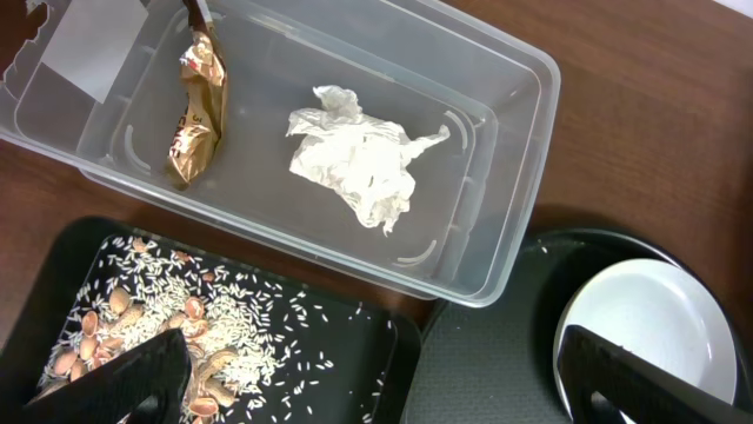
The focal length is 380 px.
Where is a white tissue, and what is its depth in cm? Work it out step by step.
Location: (354, 154)
Opposite edges: (290, 114), (414, 181)
Span in pixels = sqrt((414 - 290)^2 + (181 - 114)^2) = 141 px
Physical span ≈ 11.2 cm
Distance from the camera = focal length * physical span / span in pixels = 380 * 11.2 / 141 = 30.2 cm
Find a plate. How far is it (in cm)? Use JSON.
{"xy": [644, 305], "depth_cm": 37.3}
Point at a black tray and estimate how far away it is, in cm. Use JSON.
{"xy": [370, 340], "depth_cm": 32.7}
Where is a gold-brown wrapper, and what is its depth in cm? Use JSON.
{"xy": [197, 139], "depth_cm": 28.9}
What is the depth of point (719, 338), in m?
0.369
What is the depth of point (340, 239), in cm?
33.0
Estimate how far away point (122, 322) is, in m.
0.293
